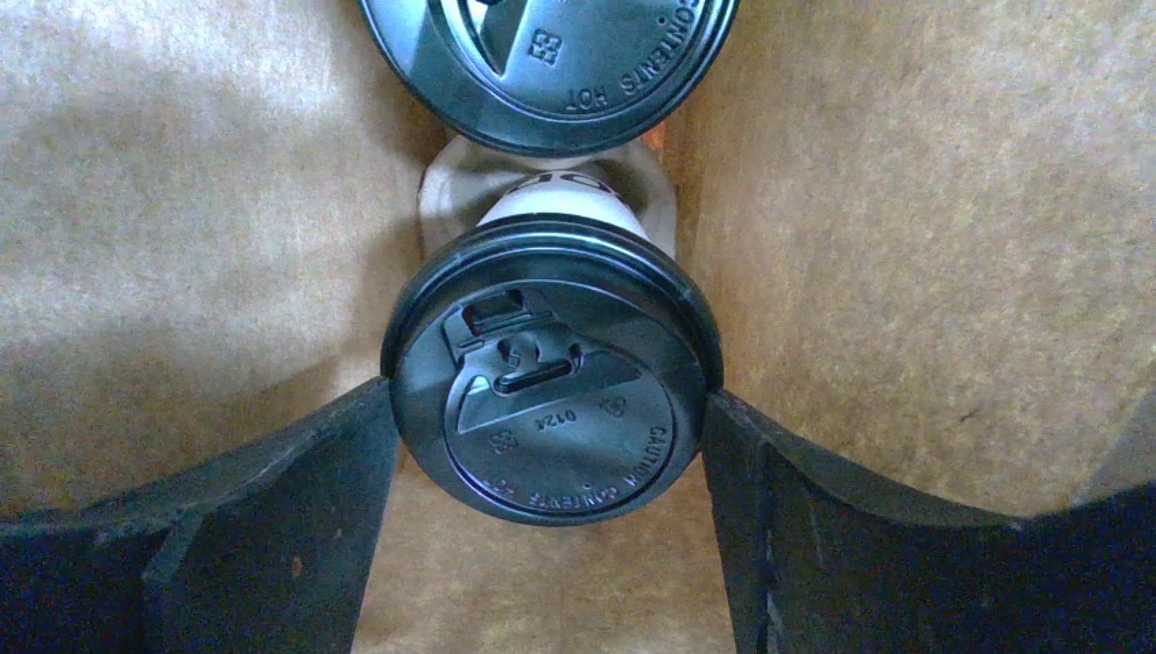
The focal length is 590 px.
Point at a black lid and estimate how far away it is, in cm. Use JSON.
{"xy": [551, 357], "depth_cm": 13.1}
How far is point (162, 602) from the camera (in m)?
0.064
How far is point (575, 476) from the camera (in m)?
0.146
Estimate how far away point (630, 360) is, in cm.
13.0
